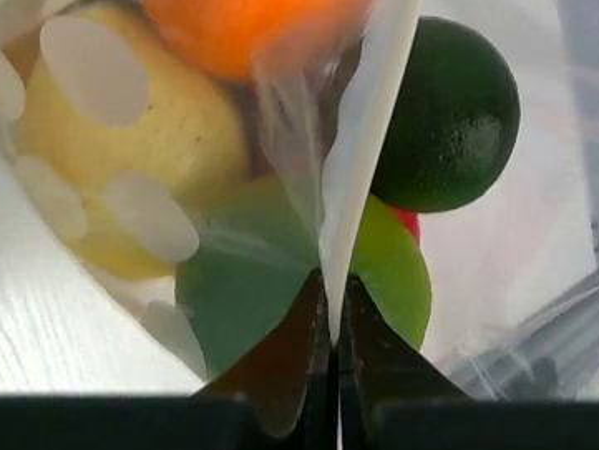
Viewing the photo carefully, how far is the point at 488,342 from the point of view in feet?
2.08

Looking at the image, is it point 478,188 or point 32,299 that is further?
point 32,299

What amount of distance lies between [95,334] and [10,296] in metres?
0.05

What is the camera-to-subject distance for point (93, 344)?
0.40 meters

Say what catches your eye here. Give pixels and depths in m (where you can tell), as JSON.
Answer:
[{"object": "yellow-green fruit", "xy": [130, 146]}, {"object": "dark green ball", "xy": [450, 112], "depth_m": 0.171}]

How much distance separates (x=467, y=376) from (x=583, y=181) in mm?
284

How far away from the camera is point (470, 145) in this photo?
0.570 ft

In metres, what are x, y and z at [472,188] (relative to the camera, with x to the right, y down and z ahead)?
(0.049, -0.010, 0.182)

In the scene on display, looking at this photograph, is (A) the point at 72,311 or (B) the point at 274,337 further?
(A) the point at 72,311

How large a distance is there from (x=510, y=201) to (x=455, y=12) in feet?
0.65

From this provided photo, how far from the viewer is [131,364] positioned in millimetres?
412

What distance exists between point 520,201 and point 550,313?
138 mm

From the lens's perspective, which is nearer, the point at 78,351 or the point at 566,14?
the point at 78,351

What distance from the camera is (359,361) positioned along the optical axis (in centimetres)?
9.1

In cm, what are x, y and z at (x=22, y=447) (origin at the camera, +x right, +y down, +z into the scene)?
(-1.4, 1.1, 3.3)

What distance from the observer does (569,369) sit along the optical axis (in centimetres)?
72.6

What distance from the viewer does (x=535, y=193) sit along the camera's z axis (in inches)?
26.47

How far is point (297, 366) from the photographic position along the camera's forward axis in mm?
90
